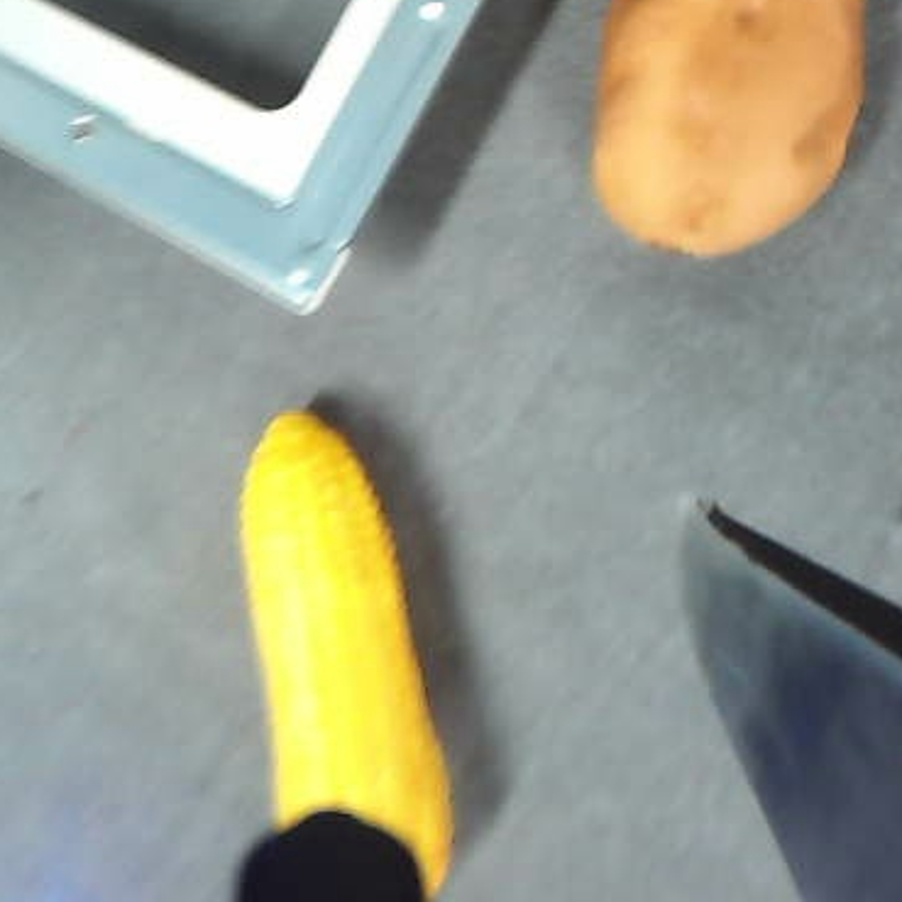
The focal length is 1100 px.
In this picture, the potato at (729, 94) is left of the gripper or right? Tell me briefly.

Confirmed: right.

For alignment with the yellow corn cob at (355, 744), how should the TCP move sideways and vertically in the tool frame? Tell me briefly.

The offset is 0.010m to the right and 0.135m down.

I need the approach-axis distance from the fingertips to the potato at (729, 94). Tell me briefly.

0.142m.

Is the yellow corn cob at (355, 744) beyond where the jaws end up after a 0.3m advance along their pointing direction? Return a boolean.

False

How far is the potato at (729, 94) from the tool's pointing line, up or down, in the wrist camera image? Tell me briefly.

Move 0.027m up.

